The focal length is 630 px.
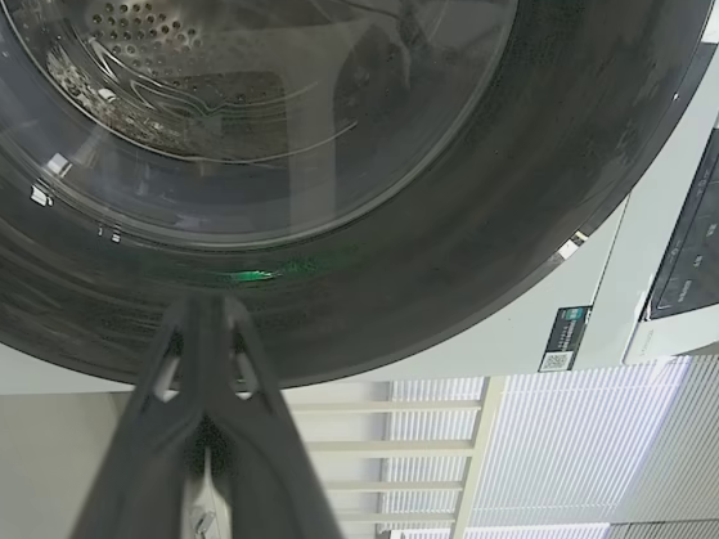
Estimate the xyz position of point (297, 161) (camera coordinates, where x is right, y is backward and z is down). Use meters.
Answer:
(-0.040, -0.408, -0.071)

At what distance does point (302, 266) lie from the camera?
1.395ft

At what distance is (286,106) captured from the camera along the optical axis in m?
0.391

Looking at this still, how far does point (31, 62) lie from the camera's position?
0.346 m

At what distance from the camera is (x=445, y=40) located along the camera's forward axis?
0.370m

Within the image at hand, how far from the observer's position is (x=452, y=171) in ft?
1.311

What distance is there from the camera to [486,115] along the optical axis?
382 millimetres

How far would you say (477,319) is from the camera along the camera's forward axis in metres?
0.414

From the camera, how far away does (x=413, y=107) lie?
39.1 centimetres

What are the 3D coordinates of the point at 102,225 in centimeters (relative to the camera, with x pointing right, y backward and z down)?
(-17.2, -39.7, -2.9)

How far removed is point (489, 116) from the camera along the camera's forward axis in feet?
1.252

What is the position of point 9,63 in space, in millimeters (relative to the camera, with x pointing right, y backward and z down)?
(-209, -339, -125)
